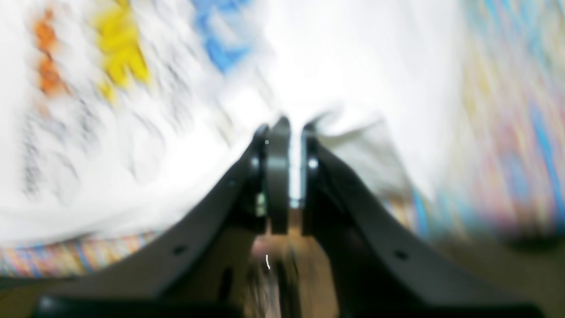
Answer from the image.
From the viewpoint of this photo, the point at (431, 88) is 0.199 meters away.
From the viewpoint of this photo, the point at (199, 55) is 0.262 meters away.
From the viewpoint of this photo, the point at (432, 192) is 0.191 meters away.
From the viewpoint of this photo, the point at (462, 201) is 0.184 meters away.
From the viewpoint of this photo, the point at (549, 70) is 0.178 meters away.
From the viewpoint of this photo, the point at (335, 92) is 0.222 meters away.
